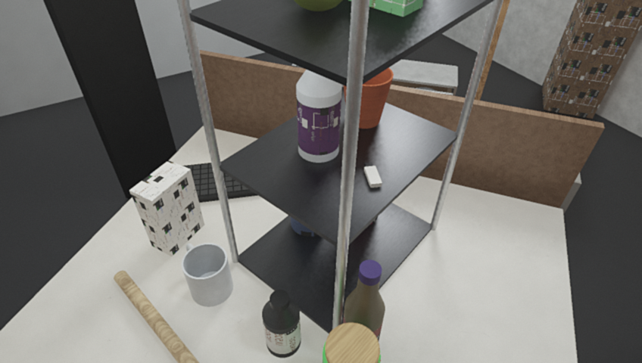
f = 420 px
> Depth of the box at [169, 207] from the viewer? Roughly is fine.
Measured from the camera, the box at [169, 207] is 80 cm away.
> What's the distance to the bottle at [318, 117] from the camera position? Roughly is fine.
The z-distance from the camera to the bottle at [318, 117] is 63 cm.
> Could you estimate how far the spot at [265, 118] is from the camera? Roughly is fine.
As far as I can tell, the spot at [265, 118] is 117 cm from the camera.
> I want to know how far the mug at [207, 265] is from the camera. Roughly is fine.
The distance between the lens and the mug at [207, 265] is 81 cm.
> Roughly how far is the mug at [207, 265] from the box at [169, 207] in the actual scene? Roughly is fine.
The straight-line distance between the mug at [207, 265] and the box at [169, 207] is 13 cm.
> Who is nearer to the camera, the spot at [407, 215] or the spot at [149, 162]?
In this photo, of the spot at [407, 215] and the spot at [149, 162], the one closer to the camera is the spot at [407, 215].
